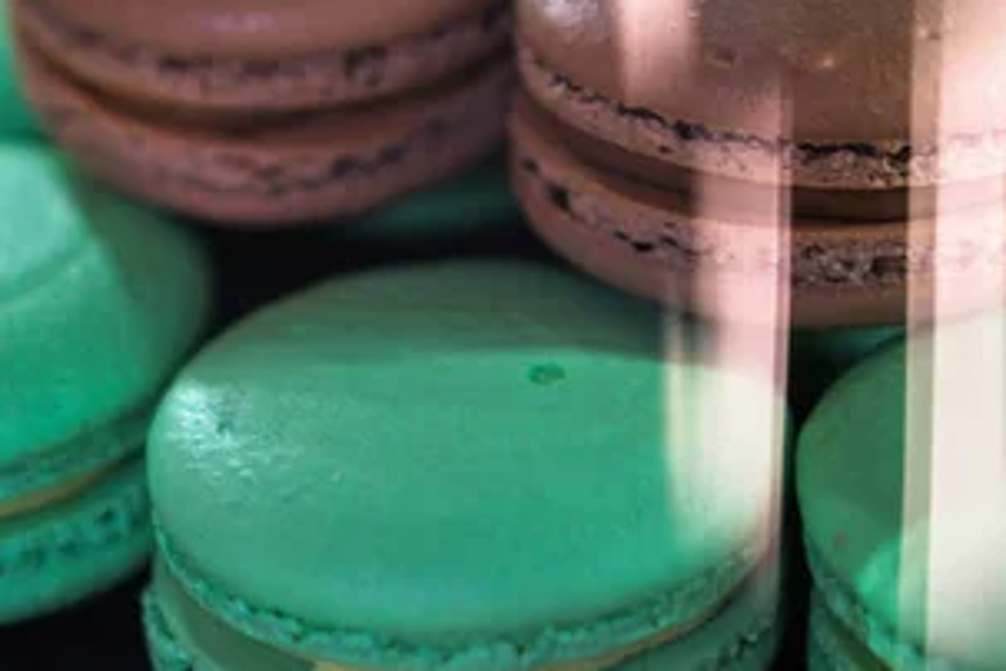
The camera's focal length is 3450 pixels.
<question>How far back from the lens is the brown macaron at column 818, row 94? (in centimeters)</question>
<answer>24.2</answer>
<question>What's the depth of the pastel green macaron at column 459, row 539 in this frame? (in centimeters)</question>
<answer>23.9</answer>
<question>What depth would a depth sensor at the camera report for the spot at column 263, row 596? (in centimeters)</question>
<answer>24.1</answer>
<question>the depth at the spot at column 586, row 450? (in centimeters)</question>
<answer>24.5</answer>
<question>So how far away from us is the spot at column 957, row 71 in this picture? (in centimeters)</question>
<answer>24.3</answer>
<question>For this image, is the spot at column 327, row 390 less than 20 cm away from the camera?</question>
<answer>No</answer>
